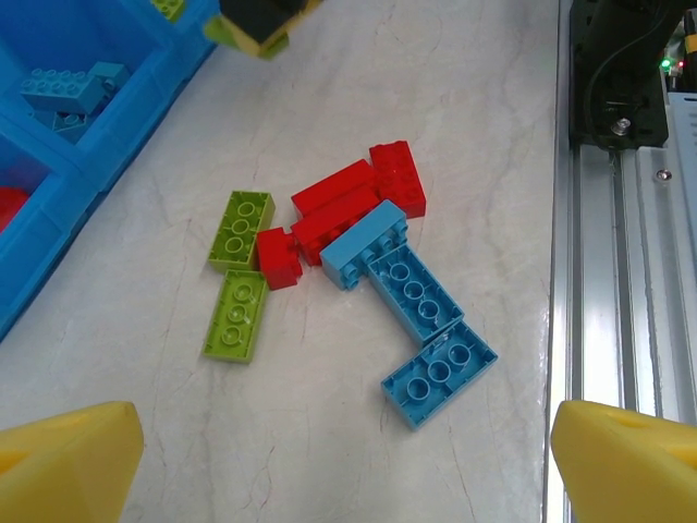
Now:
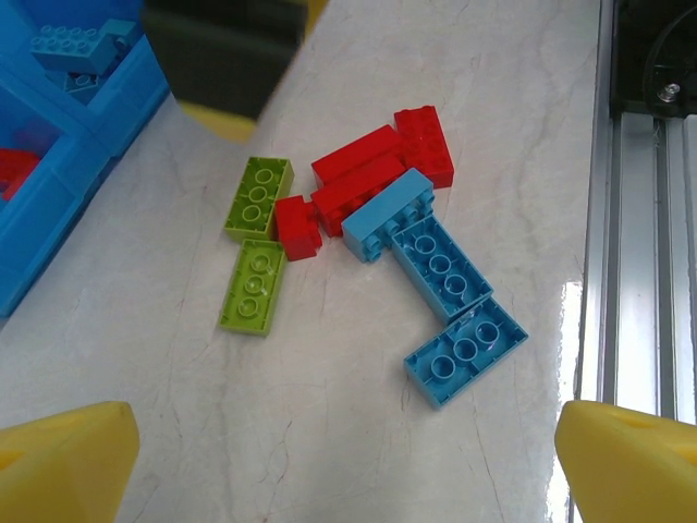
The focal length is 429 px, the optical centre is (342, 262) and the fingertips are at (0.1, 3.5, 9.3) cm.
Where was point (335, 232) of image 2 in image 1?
[315, 261]
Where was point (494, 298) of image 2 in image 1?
[465, 321]
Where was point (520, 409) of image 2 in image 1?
[493, 427]
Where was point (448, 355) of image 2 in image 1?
[423, 378]
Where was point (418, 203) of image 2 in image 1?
[392, 232]
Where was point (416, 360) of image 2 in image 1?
[393, 382]
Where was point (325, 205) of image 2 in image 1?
[304, 236]
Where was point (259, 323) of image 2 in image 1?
[242, 350]
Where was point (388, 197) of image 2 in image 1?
[364, 227]
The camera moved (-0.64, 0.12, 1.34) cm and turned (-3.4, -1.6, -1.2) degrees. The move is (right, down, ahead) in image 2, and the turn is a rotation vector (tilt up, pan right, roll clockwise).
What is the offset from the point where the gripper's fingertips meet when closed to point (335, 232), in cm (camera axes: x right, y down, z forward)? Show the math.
In image 1: (315, 261)
Lens distortion: small
With the camera's turn undone = (315, 261) rotated by (3.4, 1.6, 1.2) degrees = (327, 235)
Disparity in x = 327 - 335 = -8 px, too small to triangulate
Depth by eye ≈ 29.6 cm
Right of the camera = (x - centre x) · depth / focal length = (335 - 342) · 29.6 / 429 = -0.5 cm
Down from the camera = (y - centre y) · depth / focal length = (232 - 262) · 29.6 / 429 = -2.1 cm
From the fingertips = (right, down, depth) - fingertips = (-0.5, -2.1, 29.6) - (0.1, 3.5, 9.3) = (-0.6, -5.6, 20.3) cm
Between the fingers? no
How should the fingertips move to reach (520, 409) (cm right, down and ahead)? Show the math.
In image 1: (493, 427)
Lens distortion: small
With the camera's turn undone = (493, 427) rotated by (3.4, 1.6, 1.2) degrees = (500, 403)
Disparity in x = 500 - 520 = -20 px
Pixels from centre = 500 - 342 = 158 px
Depth = (focal length · move right - pixels from centre · move ahead) / disparity = (429 · (-0.64) - 158 · 1.34) / (-20) = (-274.56 - 211.72) / (-20) = -486.28 / (-20) = 24.3 cm
Right of the camera = (x - centre x) · depth / focal length = (520 - 342) · 24.3 / 429 = 10.1 cm
Down from the camera = (y - centre y) · depth / focal length = (409 - 262) · 24.3 / 429 = 8.3 cm
From the fingertips = (right, down, depth) - fingertips = (10.1, 8.3, 24.3) - (0.1, 3.5, 9.3) = (10.0, 4.8, 15.0) cm
Between the fingers? no
